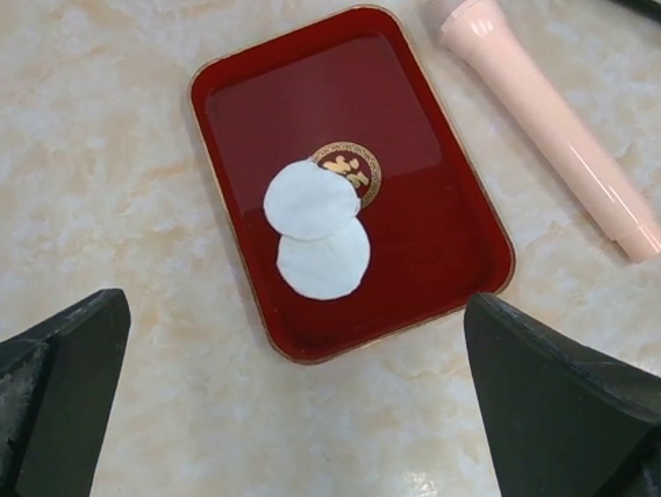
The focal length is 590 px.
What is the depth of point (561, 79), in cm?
42.4
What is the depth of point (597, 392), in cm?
8.4
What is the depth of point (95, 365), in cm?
12.8
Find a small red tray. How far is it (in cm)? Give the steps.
Position in the image: (323, 93)
Edge pixels: (233, 224), (455, 138)
Size in pixels = √((455 - 233)² + (224 - 138)²) = 238 px
True size ≈ 16.7 cm
Distance = focal length · true size / size in pixels = 590 · 16.7 / 238 = 41.4 cm
